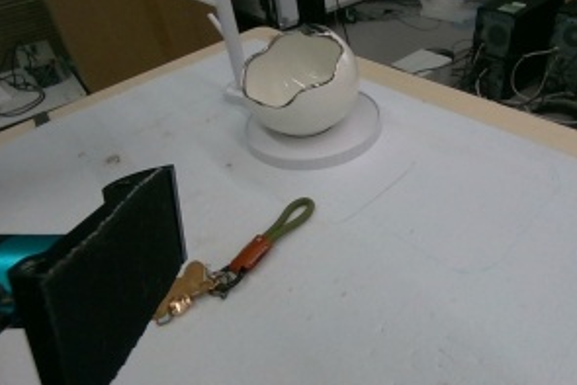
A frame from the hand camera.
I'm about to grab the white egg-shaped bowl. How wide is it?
Something like 5 inches.
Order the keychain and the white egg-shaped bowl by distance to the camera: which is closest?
It looks like the keychain is nearer.
